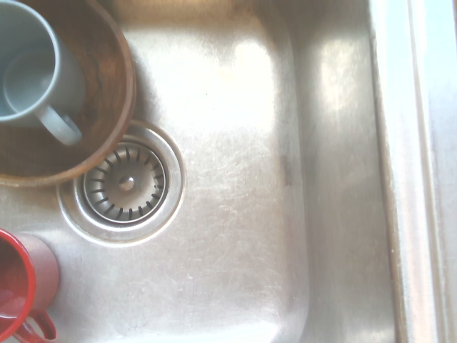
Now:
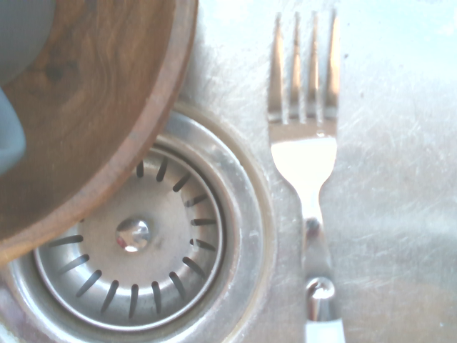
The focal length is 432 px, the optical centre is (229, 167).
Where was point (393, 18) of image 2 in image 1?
[221, 77]
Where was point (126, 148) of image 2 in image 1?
[115, 131]
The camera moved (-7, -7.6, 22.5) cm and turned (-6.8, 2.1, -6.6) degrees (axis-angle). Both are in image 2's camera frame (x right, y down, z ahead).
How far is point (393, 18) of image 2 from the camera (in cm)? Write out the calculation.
In image 1: (221, 77)
Lens distortion: small
Corrected for the turn = (221, 77) rotated by (6.8, -2.1, 6.6) degrees = (218, 21)
Disparity in x = 218 − 393 = -175 px
Pixels from centre = 218 − 229 = -11 px
Depth = (focal length × move right − pixels from centre × move ahead) / disparity = (432 × (-7) − (-11) × 22.5) / (-175) = (-3024 − (-247.5)) / (-175) = -2776.5 / (-175) = 15.9 cm
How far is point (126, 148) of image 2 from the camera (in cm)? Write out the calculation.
In image 1: (115, 131)
Lens distortion: small
Corrected for the turn = (115, 131) rotated by (6.8, -2.1, 6.6) degrees = (104, 64)
Disparity in y = 64 − 148 = -84 px
Pixels from centre = 64 − 167 = -103 px
Depth = (focal length × move down − pixels from centre × move ahead) / disparity = (432 × (-7.6) − (-103) × 22.5) / (-84) = (-3283.2 − (-2317.5)) / (-84) = -965.7 / (-84) = 11.5 cm
